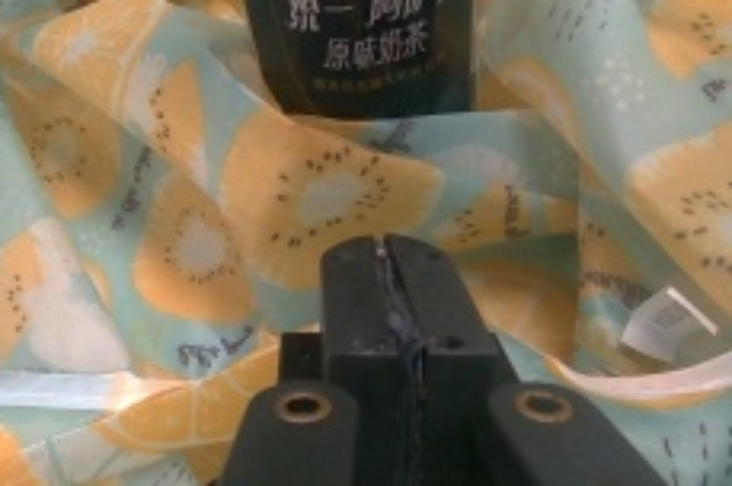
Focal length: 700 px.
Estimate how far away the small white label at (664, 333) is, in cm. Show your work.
Real size ≈ 1.3 cm
Edges: (646, 354), (691, 304)
Size in the image = √((691 - 646)² + (354 - 304)²) = 67 px
Depth = focal length × real size / size in the image = 700 × 1.3 / 67 = 13.6 cm
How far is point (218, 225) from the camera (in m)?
0.194
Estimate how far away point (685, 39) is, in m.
0.136
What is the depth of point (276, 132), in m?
0.135
